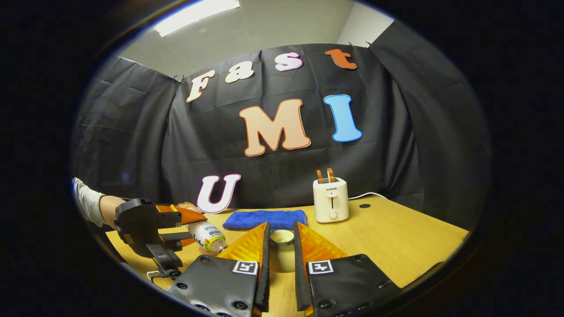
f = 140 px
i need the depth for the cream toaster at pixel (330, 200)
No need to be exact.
~18 inches

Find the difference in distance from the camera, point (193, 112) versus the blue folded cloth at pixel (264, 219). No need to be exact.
~16 inches

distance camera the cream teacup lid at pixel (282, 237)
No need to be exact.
~5 inches

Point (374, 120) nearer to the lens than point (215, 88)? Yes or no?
yes

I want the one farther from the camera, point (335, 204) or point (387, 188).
point (387, 188)

